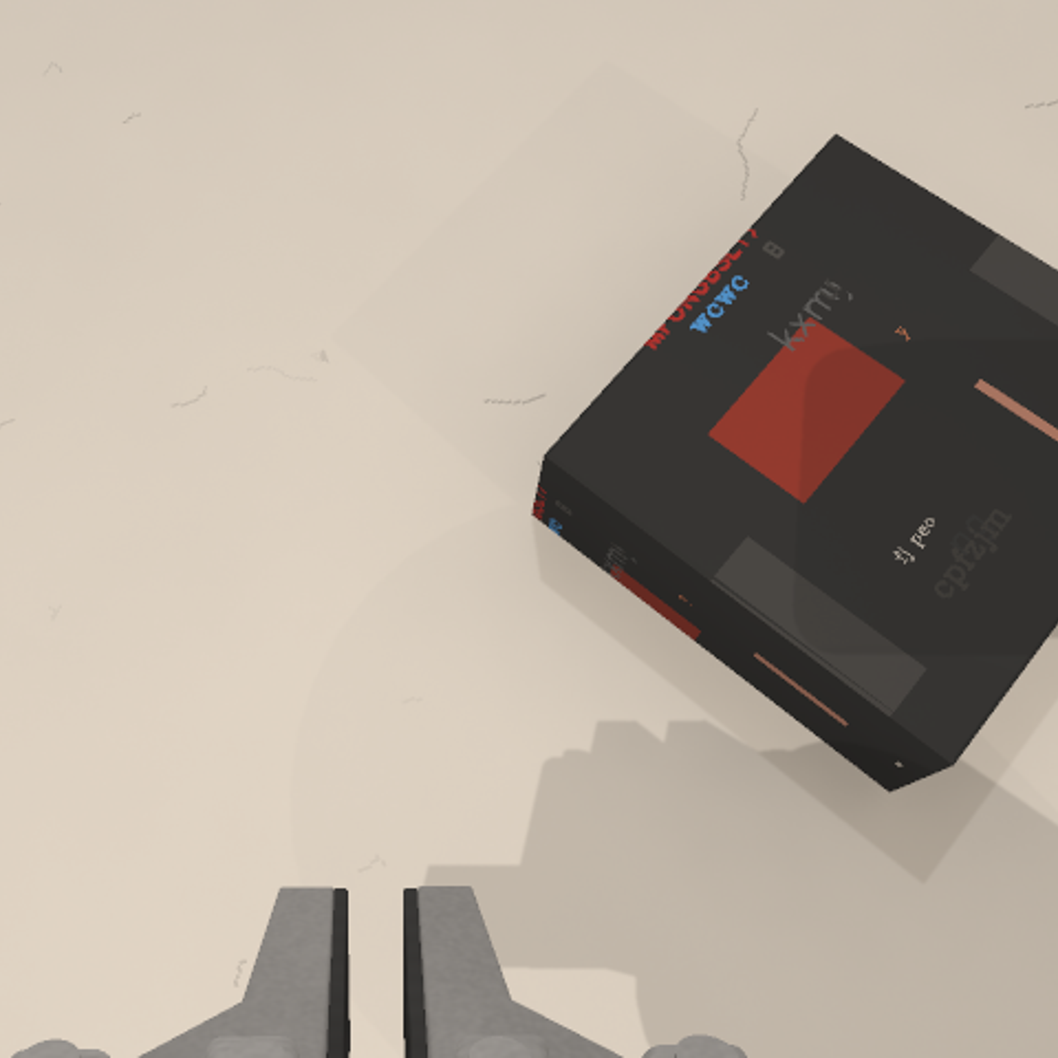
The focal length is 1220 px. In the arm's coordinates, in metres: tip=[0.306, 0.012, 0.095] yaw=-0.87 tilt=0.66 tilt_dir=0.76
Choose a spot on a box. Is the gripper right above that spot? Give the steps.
Box: at (876, 459)
Where the gripper would land if lowered vertically: (402, 972)
Error right in the picture ≈ 0.084 m
Error up in the picture ≈ 0.081 m
Picture right, in the arm's axes = (cos(yaw), sin(yaw)) = (cos(-0.87), sin(-0.87)) = (0.645, -0.764)
Picture up, in the arm's axes = (-sin(yaw), cos(yaw)) = (0.764, 0.645)
Move = error right · picture right + error up · picture up = 0.084 · (0.645, -0.764) + 0.081 · (0.764, 0.645) = (0.116, -0.012) m
Target = tip + move = (0.306, 0.012) + (0.116, -0.012) = (0.422, 0.000) m
Length of the move = √(0.116² + (-0.012)²) = 0.117 m
Lined up (within 0.02 m)? 0.117 ≥ 0.02, so no
